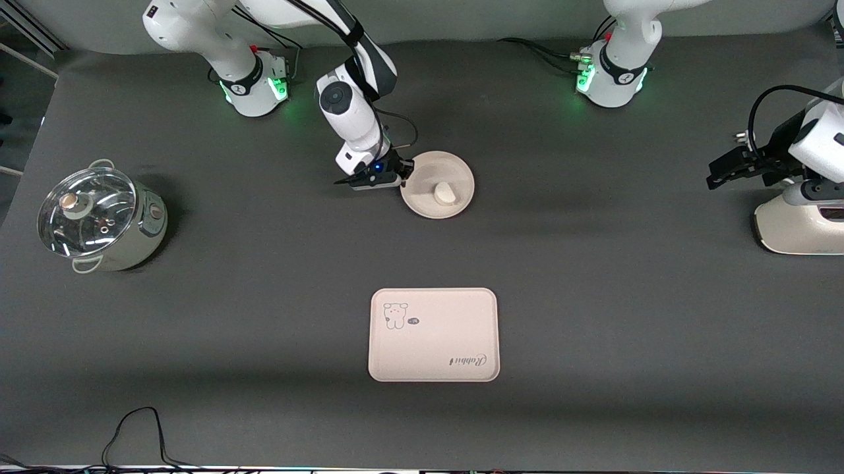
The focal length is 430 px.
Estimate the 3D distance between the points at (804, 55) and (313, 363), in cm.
162.7
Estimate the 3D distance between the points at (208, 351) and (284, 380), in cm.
20.5
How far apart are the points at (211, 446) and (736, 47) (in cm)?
178.1
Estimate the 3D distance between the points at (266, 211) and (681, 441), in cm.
112.8
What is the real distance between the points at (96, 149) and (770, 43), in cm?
201.6
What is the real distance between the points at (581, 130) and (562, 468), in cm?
85.6
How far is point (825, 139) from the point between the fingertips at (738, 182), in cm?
21.4
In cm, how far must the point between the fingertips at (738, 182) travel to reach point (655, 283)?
42.1
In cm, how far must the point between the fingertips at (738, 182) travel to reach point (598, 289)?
42.9
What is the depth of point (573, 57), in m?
1.253
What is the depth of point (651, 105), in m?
1.223
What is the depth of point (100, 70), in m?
1.362
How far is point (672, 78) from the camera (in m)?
1.253
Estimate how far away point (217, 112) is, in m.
1.279
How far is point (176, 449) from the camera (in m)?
0.962
